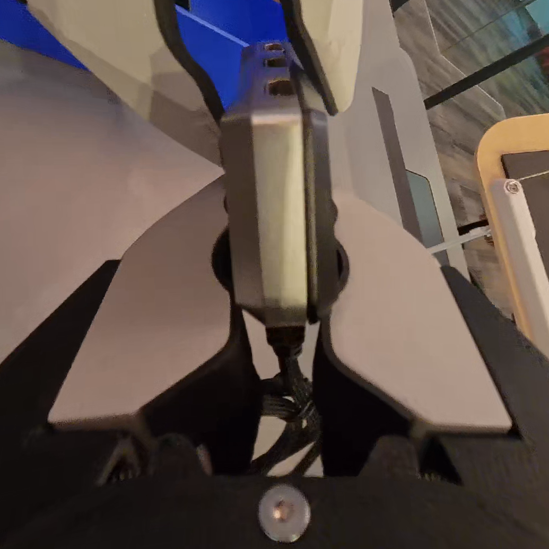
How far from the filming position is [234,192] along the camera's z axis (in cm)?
6.7

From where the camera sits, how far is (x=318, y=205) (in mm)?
67

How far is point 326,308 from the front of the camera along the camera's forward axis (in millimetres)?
76

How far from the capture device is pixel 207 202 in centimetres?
11.1

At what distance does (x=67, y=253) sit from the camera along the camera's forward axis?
0.883 feet

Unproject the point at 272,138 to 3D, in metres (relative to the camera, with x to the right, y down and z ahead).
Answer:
(0.000, -0.021, 0.062)

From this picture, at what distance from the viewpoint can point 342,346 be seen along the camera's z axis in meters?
0.08

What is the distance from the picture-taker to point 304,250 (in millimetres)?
70

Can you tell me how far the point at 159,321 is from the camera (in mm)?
80

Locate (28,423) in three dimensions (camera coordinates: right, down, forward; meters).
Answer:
(-0.035, 0.020, 0.066)

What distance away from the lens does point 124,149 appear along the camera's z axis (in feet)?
1.01

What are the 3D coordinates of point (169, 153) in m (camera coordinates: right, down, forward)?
(-0.085, -0.101, 0.336)

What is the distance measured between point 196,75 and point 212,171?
10.98 inches
